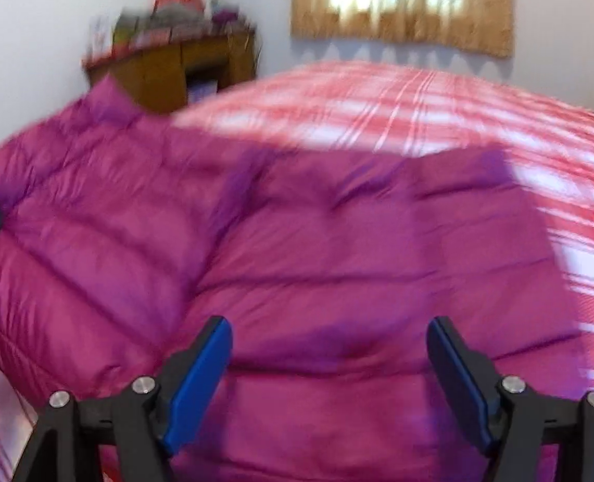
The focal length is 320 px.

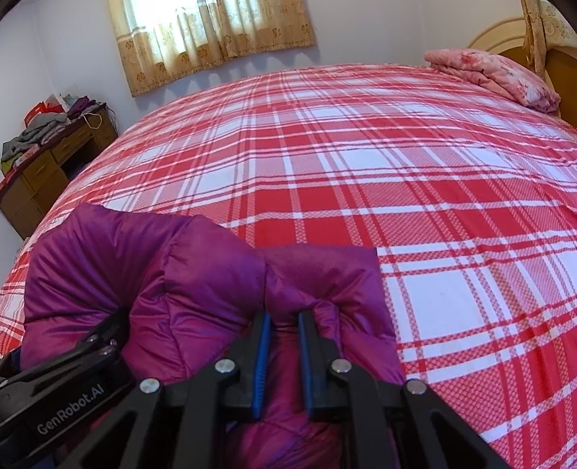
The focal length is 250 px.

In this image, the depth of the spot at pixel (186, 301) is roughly 103 mm.
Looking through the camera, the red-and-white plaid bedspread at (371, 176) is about 210 mm away.
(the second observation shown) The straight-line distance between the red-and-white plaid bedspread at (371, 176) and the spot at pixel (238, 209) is 121 mm.
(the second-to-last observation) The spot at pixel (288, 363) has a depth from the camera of 129 mm.
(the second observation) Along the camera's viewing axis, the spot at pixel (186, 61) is 1382 mm out.
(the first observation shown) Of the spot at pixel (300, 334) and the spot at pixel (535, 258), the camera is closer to the spot at pixel (300, 334).
